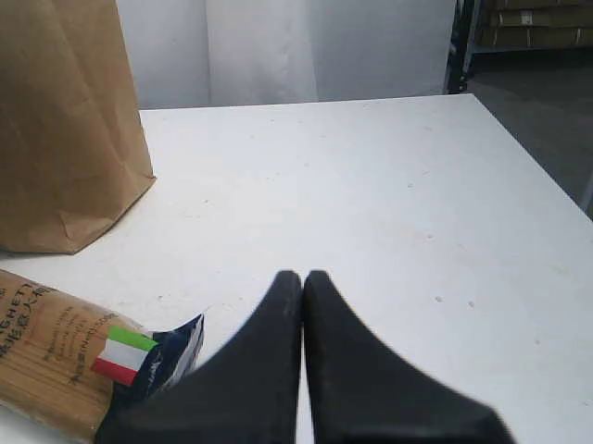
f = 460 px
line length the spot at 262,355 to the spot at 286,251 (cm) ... 33
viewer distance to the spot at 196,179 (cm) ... 51
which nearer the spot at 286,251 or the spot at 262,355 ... spot at 262,355
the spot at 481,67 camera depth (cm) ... 283
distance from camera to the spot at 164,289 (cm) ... 37
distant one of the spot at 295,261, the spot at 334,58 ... spot at 334,58
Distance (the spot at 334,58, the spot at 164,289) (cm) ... 57
